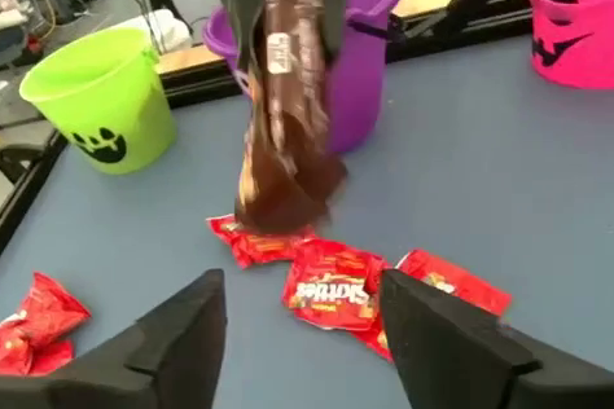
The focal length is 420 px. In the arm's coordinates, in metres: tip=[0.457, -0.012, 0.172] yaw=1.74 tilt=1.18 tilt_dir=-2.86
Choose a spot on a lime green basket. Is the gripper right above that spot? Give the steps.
Lime green basket: at (91, 87)
Going straight down, the gripper lands: below the image
Gap right in the image ≈ -0.198 m
Gap up in the image ≈ 0.317 m
Image right, in the arm's axes = (cos(yaw), sin(yaw)) = (cos(1.74), sin(1.74)) = (-0.168, 0.986)
Image up, in the arm's axes = (-sin(yaw), cos(yaw)) = (-0.986, -0.168)
Move = gap right × image right + gap up × image up = -0.198 × (-0.168, 0.986) + 0.317 × (-0.986, -0.168) = (-0.279, -0.248) m
New position = tip + move = (0.457, -0.012) + (-0.279, -0.248) = (0.178, -0.260) m
Length of the move = √((-0.279)² + (-0.248)²) = 0.373 m
Lined up (within 0.02 m)? 0.373 ≥ 0.02, so no
